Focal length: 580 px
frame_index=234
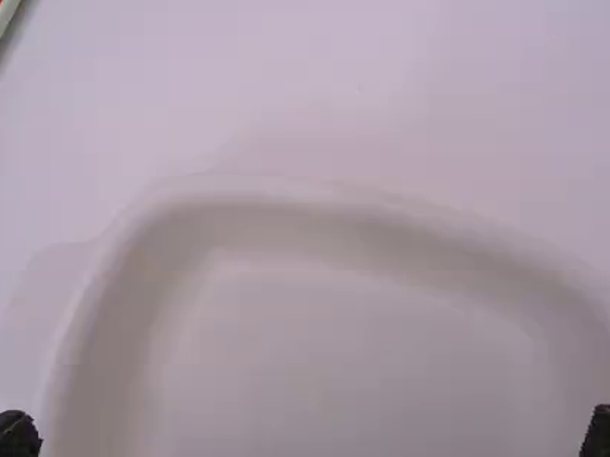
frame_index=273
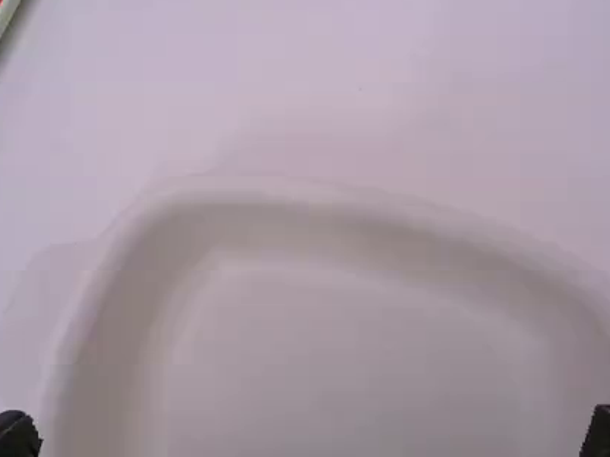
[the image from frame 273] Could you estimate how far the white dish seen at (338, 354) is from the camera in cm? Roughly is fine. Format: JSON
{"estimate_cm": 22}
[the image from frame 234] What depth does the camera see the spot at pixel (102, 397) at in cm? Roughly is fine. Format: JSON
{"estimate_cm": 21}
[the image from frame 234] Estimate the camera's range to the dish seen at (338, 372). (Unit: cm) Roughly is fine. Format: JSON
{"estimate_cm": 22}
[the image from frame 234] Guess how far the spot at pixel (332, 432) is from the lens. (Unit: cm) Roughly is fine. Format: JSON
{"estimate_cm": 21}
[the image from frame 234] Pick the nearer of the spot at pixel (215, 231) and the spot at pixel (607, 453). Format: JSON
{"estimate": "spot at pixel (607, 453)"}
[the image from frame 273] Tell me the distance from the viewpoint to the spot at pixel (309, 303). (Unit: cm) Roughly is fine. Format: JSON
{"estimate_cm": 23}
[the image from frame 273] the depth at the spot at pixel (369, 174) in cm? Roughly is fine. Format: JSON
{"estimate_cm": 25}
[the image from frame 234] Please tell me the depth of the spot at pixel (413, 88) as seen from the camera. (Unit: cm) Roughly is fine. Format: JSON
{"estimate_cm": 26}
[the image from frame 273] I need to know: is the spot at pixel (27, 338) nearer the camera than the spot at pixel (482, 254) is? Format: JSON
{"estimate": false}
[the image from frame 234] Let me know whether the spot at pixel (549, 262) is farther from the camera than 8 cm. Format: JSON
{"estimate": true}
